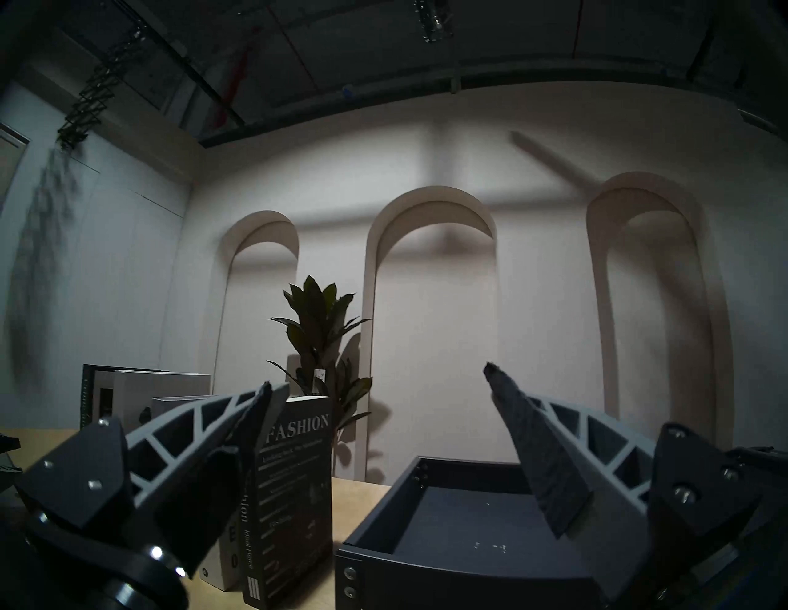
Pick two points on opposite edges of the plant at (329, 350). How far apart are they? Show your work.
True span ≈ 67.5 cm
Endpoints: (287, 300), (366, 393)
Apparent span = sqrt((366 - 287)^2 + (393 - 300)^2) = 122 px
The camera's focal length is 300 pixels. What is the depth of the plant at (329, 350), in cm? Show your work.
Distance from the camera = focal length * true span / apparent span = 300 * 67.5 / 122 = 166.0 cm
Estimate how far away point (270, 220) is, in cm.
232.4
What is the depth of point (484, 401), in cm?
167.5
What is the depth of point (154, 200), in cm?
211.1
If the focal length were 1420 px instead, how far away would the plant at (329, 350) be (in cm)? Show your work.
Distance from the camera = focal length * true span / apparent span = 1420 * 67.5 / 122 = 785.7 cm
